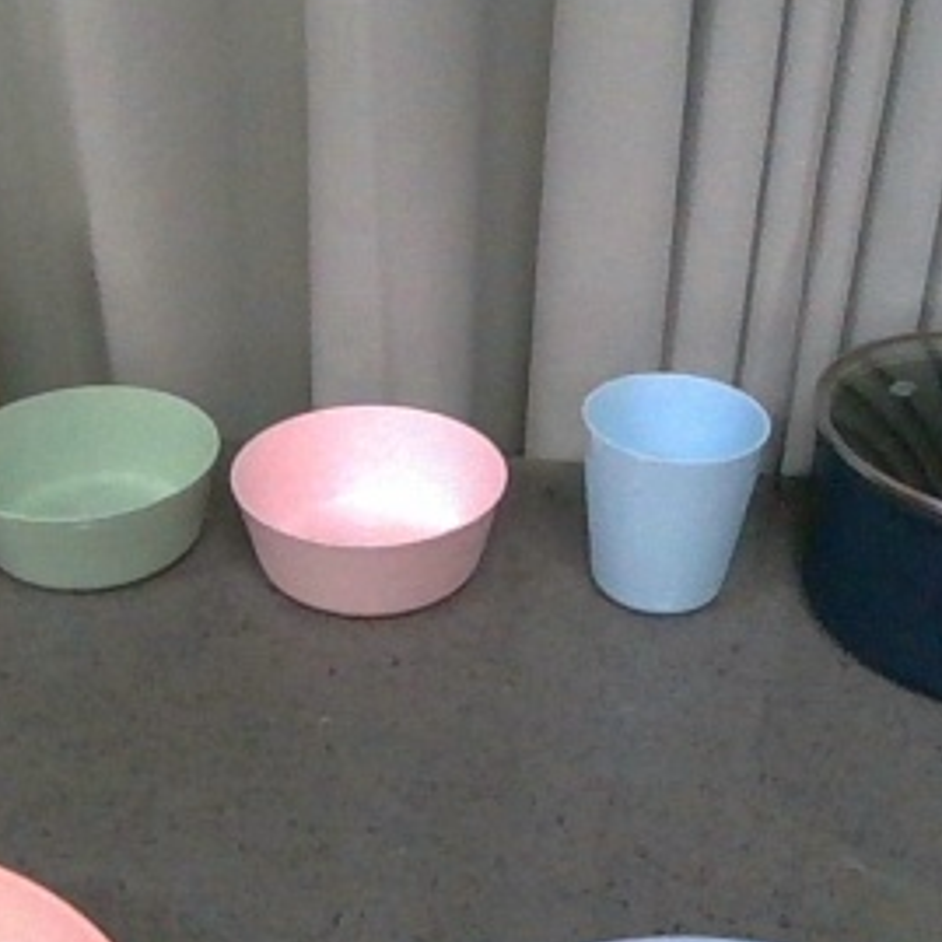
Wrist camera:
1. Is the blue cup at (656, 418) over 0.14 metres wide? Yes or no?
no
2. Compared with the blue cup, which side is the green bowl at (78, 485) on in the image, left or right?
left
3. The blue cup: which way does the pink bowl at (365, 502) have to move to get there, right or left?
right
